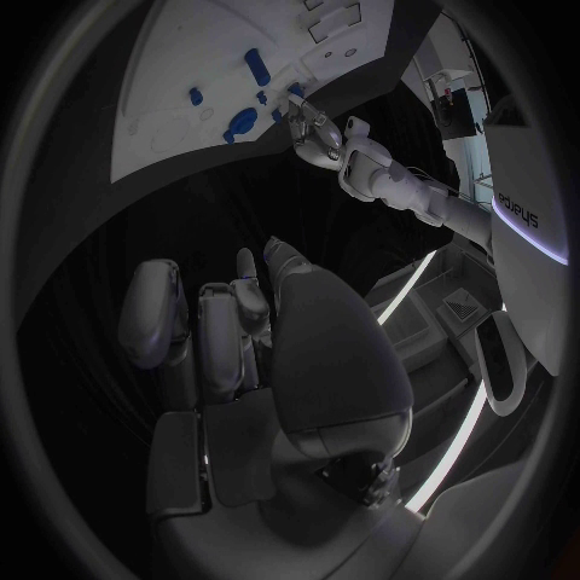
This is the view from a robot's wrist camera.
Input: the surface at (382,295) further than 700cm from cam
[A] Yes
[B] No
Output: [B]
Input: I need the depth offset of the surface at (383,294) relative to the surface at (415,221), please.
[A] 163.5cm
[B] 74.4cm
[C] 359.1cm
[D] 33.9cm
Output: [A]
Input: Which is the far one, the surface at (371,274) or the surface at (207,127)?
[A] the surface at (207,127)
[B] the surface at (371,274)
Output: [B]
Input: Judging by depth only, is the surface at (390,131) nearer to the viewer than the surface at (411,243)?
[A] Yes
[B] No
Output: [A]
Input: what's the real distance the surface at (207,127) to the surface at (371,274)
[A] 140.0cm
[B] 258.4cm
Output: [A]
Input: Can you measure the surface at (382,295) to the surface at (415,221)?
[A] 519.4cm
[B] 310.7cm
[C] 185.9cm
Output: [C]
